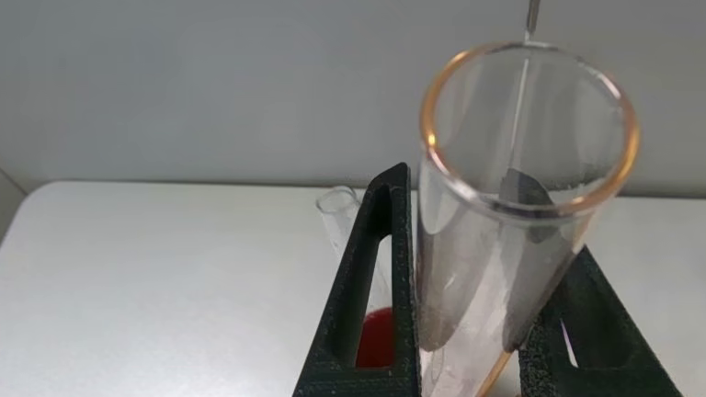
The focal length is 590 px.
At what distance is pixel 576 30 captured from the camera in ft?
1.051

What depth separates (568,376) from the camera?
0.077 meters

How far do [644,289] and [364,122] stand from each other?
0.226 m

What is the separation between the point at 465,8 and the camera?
319 mm

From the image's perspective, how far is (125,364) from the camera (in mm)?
419

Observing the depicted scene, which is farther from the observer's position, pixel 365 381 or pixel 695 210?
pixel 695 210

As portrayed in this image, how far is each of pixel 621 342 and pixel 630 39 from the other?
0.941 ft

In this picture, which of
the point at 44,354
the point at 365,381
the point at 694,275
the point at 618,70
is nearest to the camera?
the point at 365,381

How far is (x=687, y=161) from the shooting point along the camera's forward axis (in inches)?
15.74

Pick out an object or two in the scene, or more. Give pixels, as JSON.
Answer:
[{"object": "clear test tube", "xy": [503, 228]}, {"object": "dark red cup", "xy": [374, 339]}]

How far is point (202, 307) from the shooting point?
0.434 meters

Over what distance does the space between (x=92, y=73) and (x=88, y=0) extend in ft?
0.207

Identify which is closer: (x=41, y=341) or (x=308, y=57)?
(x=308, y=57)

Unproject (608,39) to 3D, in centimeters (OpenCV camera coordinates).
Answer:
(14.4, -9.0, 32.2)

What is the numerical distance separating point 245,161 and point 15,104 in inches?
6.38

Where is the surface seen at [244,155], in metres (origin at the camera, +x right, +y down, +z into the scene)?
(-0.081, -0.032, 0.460)

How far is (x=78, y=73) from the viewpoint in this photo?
402 mm

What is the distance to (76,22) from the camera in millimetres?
362
